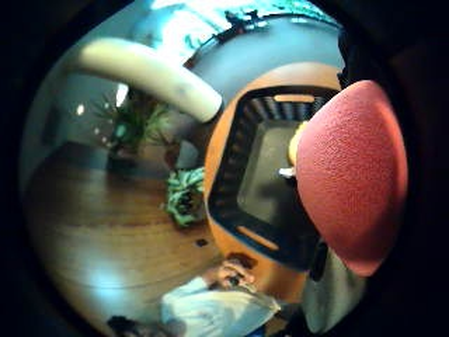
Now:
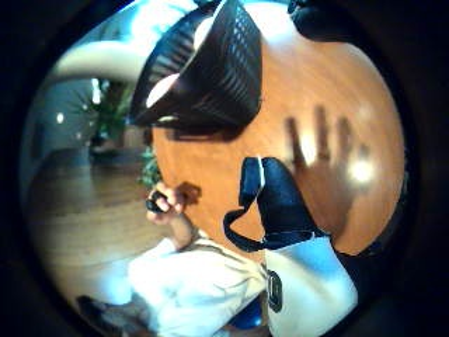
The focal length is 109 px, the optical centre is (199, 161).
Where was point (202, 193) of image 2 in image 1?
[256, 263]
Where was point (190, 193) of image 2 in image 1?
[245, 260]
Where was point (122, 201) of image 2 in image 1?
[141, 222]
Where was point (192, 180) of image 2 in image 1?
[250, 254]
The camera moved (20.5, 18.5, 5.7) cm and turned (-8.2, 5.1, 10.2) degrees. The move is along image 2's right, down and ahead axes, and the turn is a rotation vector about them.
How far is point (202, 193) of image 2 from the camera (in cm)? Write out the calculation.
In image 1: (256, 263)
Lens distortion: too large to triangulate
Estimated depth ≈ 23.6 cm
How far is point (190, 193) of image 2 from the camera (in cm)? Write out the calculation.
In image 1: (245, 260)
Lens distortion: too large to triangulate
Estimated depth ≈ 26.5 cm
